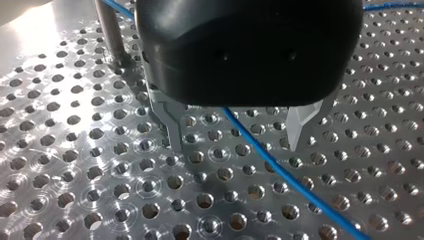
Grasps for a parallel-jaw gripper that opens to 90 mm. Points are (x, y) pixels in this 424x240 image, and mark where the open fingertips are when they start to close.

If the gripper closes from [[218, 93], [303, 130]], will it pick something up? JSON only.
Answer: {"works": false, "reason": "misses"}

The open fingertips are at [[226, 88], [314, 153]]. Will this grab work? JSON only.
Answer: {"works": false, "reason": "misses"}

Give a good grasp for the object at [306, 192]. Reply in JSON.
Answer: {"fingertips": [[198, 118], [290, 158]]}

